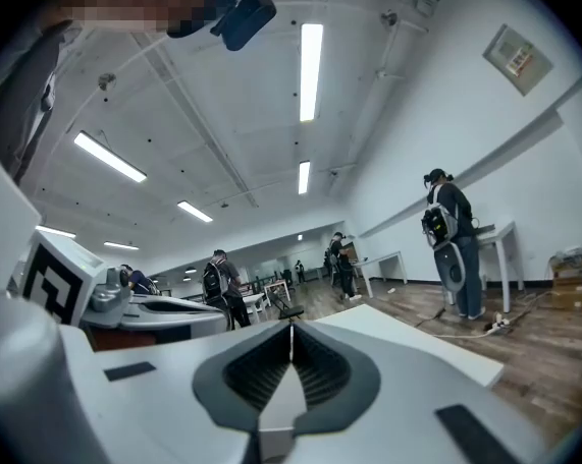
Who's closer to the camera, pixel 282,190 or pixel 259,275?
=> Of pixel 282,190 and pixel 259,275, the one in front from the camera's view is pixel 282,190.
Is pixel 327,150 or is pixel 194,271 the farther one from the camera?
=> Between pixel 327,150 and pixel 194,271, the object deeper in the scene is pixel 194,271.
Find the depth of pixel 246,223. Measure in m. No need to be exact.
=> Along the camera's viewing axis, pixel 246,223 is 4.7 m out.
